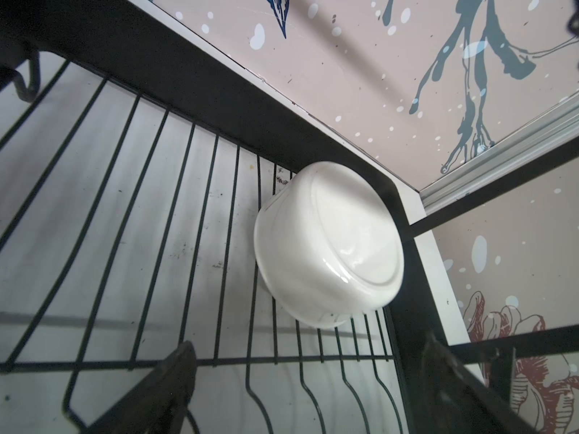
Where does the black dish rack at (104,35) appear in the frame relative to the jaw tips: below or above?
above
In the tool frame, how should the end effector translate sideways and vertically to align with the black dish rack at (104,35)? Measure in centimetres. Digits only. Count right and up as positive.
[-12.5, +11.2]
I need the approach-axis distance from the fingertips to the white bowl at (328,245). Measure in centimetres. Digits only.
5.5
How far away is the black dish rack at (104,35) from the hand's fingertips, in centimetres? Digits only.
20.6
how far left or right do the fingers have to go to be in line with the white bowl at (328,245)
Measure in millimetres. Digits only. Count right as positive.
+11
